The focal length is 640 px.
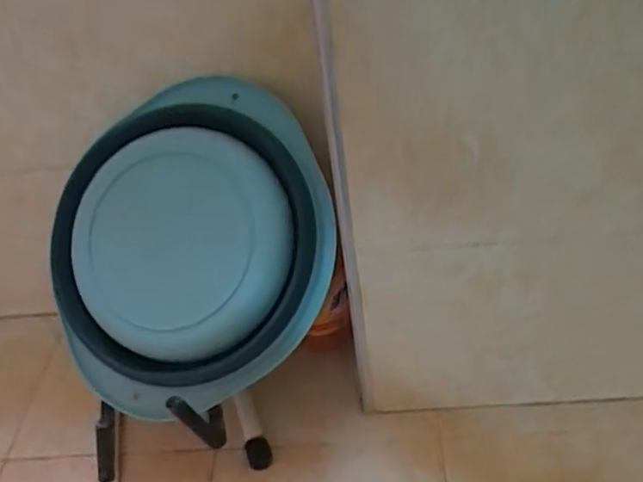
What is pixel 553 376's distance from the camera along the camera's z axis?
2.644 feet

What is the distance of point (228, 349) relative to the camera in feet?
2.437

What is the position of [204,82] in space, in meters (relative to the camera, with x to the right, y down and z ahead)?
(-0.144, -0.196, 0.786)

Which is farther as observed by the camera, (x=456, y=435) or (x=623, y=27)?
(x=456, y=435)

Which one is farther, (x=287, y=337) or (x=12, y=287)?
(x=12, y=287)

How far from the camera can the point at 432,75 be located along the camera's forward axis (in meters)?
0.613

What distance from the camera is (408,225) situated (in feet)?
2.281

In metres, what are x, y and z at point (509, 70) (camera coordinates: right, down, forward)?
(0.176, -0.160, 0.596)

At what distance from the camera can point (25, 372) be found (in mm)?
1011

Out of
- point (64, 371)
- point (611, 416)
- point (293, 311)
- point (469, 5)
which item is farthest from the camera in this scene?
point (64, 371)

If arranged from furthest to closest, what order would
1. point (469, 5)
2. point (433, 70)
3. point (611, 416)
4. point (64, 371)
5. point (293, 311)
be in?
point (64, 371) > point (611, 416) > point (293, 311) > point (433, 70) > point (469, 5)

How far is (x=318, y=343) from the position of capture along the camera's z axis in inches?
37.48

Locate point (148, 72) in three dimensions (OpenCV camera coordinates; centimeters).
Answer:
(-22.7, -22.1, 83.7)

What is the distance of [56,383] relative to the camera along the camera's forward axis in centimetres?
98.9

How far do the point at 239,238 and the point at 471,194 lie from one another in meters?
0.275

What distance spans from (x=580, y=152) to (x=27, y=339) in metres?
0.896

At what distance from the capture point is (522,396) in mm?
829

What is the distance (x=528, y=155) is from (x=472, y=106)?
0.074 metres

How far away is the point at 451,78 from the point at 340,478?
19.90 inches

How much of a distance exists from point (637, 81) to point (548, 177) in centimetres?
11.8

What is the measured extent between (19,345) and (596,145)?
0.916m

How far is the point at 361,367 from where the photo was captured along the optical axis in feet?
2.666

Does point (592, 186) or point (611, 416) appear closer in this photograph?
point (592, 186)
